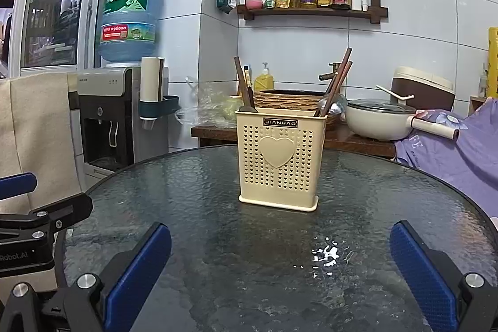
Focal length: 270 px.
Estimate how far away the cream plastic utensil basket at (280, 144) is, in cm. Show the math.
Physical size ≈ 13.3 cm
Edges: (238, 153), (320, 162)
Size in the image = √((320 - 238)² + (162 - 153)²) = 82 px
Depth = focal length · physical size / size in the image = 270 · 13.3 / 82 = 43.8 cm
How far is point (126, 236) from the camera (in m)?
0.327
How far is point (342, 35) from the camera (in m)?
1.292
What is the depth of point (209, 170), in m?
0.616
